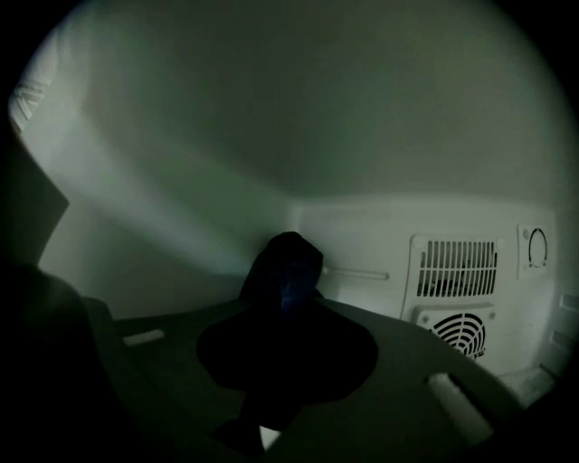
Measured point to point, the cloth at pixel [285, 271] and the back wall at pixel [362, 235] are 0.07 m apart.
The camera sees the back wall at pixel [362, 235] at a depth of 0.11 m.
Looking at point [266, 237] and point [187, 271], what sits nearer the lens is point [187, 271].
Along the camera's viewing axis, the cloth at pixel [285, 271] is 0.10 m out.
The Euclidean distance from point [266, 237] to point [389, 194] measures 0.11 m.
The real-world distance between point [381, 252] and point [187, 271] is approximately 0.14 m.
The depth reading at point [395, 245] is 0.10 m.
